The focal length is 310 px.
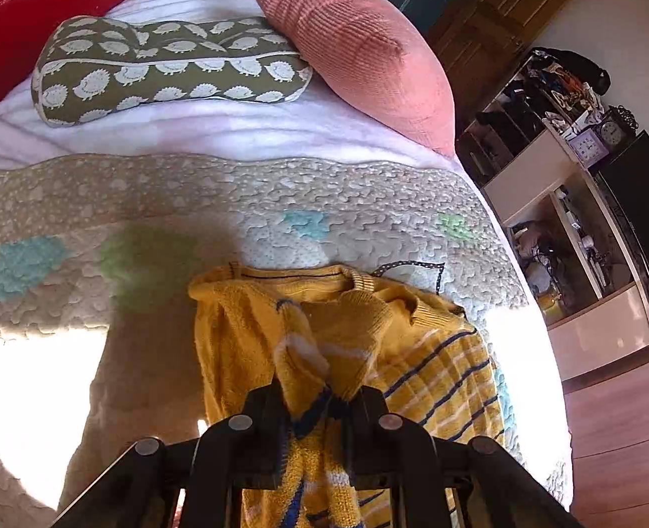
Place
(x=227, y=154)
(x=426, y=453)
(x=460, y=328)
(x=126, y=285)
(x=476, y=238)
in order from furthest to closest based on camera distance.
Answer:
(x=476, y=238) > (x=227, y=154) > (x=460, y=328) > (x=126, y=285) > (x=426, y=453)

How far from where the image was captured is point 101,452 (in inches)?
5.82

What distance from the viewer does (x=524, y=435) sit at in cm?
31.3

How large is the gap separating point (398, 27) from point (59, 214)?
38.8 centimetres

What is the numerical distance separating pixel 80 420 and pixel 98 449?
0.084ft

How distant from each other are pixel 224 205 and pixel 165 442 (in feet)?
0.723

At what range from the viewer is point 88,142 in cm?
25.7

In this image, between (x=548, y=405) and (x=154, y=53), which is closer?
(x=154, y=53)

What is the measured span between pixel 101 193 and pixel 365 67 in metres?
0.299

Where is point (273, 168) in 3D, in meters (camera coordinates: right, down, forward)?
(-0.060, -0.114, 0.350)

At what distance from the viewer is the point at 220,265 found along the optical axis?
0.259 m

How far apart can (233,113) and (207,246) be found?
0.224 metres

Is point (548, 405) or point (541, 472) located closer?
point (541, 472)

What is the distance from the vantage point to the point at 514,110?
1.570 meters

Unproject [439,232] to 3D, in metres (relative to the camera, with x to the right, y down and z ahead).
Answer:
(0.162, -0.045, 0.410)

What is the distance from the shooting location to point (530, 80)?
4.580 feet

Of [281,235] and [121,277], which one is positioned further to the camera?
[281,235]

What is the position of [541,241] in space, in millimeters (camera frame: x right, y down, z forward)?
(1193, -143, 1379)

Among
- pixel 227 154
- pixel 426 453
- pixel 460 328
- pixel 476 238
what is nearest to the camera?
pixel 426 453

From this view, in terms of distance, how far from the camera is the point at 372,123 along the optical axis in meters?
0.518

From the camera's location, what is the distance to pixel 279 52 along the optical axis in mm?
358

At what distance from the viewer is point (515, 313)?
1.323 ft

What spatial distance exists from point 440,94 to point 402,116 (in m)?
0.069
